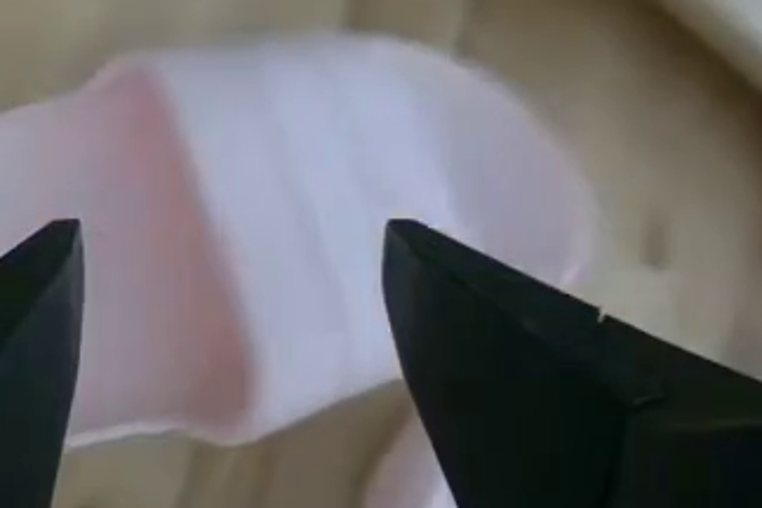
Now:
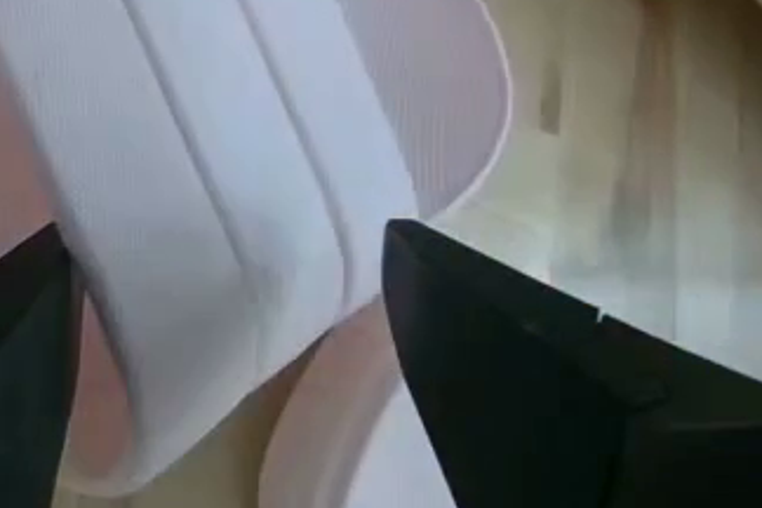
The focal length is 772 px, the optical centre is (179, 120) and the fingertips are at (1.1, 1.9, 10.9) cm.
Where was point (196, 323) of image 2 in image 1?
[312, 333]
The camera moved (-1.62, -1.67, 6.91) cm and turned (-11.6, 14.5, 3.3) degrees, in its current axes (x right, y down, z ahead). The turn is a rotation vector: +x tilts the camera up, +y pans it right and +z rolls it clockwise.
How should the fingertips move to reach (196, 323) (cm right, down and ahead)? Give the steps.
Match in image 1: (312, 333)
Lens distortion: small
Corrected for the turn = (312, 333) rotated by (11.6, -14.5, -3.3) degrees = (121, 167)
Parallax in y = 167 - 323 = -156 px
Pixels from centre = 167 - 120 = 47 px
Depth = (focal length * move down - pixels from centre * move ahead) / parallax = (772 * (-1.67) - 47 * 6.91) / (-156) = (-1289.24 - 324.77) / (-156) = -1614.01 / (-156) = 10.3 cm
Right of the camera = (x - centre x) * depth / focal length = (196 - 179) * 10.3 / 772 = 0.2 cm
Down from the camera = (y - centre y) * depth / focal length = (323 - 120) * 10.3 / 772 = 2.7 cm
From the fingertips = (right, down, depth) - fingertips = (0.2, 2.7, 10.3) - (1.1, 1.9, 10.9) = (-0.9, 0.8, -0.6) cm
Between the fingers? yes
